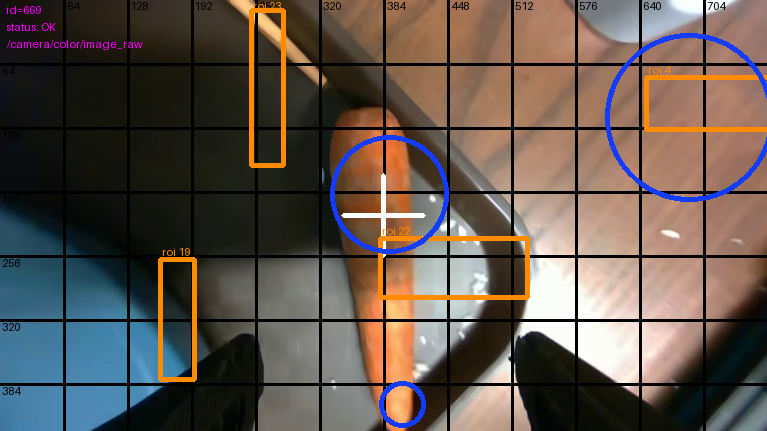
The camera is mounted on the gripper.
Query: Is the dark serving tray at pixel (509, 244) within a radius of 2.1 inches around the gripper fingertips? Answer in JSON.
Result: {"answer": false}
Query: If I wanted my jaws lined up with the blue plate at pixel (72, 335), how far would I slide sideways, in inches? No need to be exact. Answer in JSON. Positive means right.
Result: {"right_in": -5}
